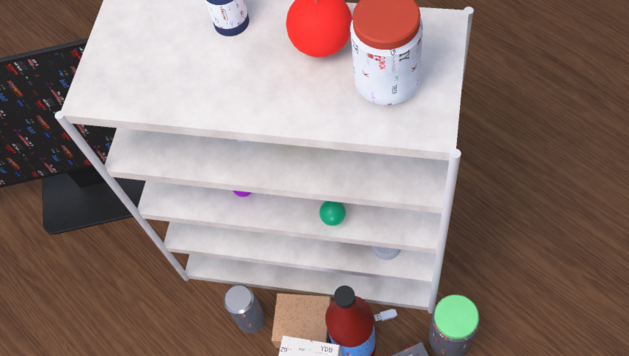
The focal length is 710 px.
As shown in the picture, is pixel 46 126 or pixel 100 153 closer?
pixel 46 126

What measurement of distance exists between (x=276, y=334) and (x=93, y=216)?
1.562 feet

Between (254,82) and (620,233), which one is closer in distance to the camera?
(254,82)

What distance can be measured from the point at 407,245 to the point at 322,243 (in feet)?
0.690

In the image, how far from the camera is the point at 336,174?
0.946 metres

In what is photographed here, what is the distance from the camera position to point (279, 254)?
1.212m

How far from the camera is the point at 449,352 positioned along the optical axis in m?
1.217

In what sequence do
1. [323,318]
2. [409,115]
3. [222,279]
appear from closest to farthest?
[409,115] < [323,318] < [222,279]

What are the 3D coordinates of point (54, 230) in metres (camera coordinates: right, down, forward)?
(-0.532, 0.107, 1.450)

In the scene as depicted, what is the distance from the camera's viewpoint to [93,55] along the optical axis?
896mm

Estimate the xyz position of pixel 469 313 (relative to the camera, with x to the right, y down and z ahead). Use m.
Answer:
(0.252, 0.219, 1.148)

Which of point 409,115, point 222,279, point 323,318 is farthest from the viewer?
point 222,279

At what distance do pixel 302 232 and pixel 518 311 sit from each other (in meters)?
0.474

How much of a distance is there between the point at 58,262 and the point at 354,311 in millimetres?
683

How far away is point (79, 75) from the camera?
2.900 feet

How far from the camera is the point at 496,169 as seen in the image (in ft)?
4.672

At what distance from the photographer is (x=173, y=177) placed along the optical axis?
3.180 feet

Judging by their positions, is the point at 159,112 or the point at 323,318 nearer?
the point at 159,112

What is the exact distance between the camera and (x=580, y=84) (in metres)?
1.495

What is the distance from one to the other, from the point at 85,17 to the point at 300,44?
42.40 inches

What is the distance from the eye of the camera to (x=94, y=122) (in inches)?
33.92

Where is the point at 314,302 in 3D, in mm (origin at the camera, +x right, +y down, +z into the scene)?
(1, 224, 1279)

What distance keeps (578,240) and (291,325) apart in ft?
1.850
